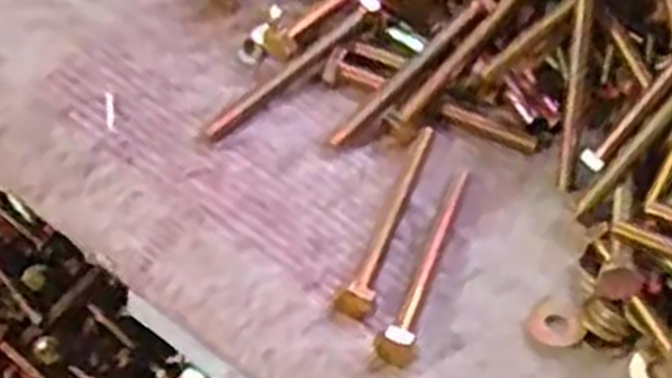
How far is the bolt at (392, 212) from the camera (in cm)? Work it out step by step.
Edge pixels: (434, 131), (342, 315)
Actual size ≈ 8.8 cm
Apparent size = √((434 - 342)² + (315 - 131)²) = 206 px
Focal length ≈ 1000 px
Depth = focal length · actual size / apparent size = 1000 · 8.8 / 206 = 42.7 cm
